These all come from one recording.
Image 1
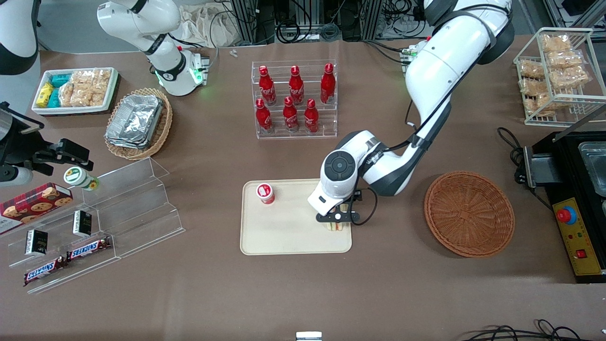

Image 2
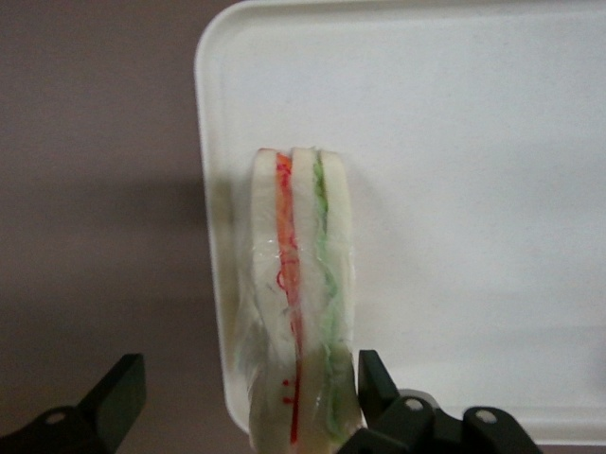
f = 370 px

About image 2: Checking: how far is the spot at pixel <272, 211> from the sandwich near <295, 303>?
3.8 cm

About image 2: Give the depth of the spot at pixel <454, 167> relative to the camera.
21.0 cm

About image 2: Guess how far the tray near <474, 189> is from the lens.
21.2 cm

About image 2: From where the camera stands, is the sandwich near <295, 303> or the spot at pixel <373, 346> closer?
the sandwich near <295, 303>

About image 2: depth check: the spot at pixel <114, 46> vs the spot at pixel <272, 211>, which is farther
the spot at pixel <114, 46>

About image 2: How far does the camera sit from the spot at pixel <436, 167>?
21.1 cm

